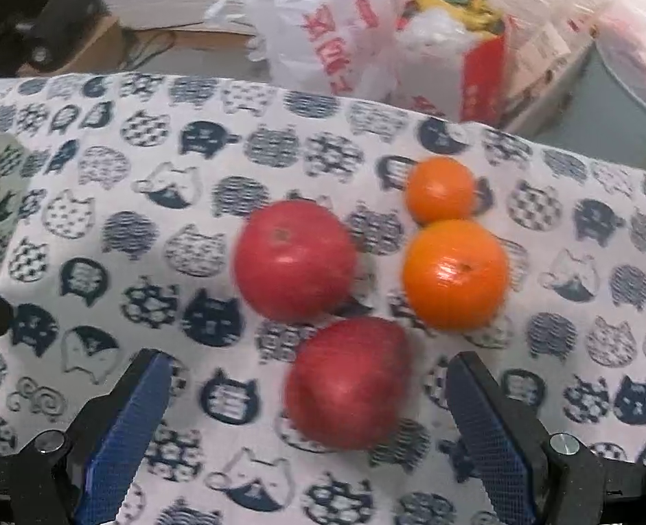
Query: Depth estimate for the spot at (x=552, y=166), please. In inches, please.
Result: 10.8 inches
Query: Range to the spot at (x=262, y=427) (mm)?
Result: 237 millimeters
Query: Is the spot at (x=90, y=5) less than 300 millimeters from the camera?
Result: No
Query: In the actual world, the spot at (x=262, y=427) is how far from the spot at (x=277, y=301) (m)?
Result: 0.079 meters
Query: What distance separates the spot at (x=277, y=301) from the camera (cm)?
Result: 22.5 centimeters
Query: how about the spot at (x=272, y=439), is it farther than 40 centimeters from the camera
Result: No
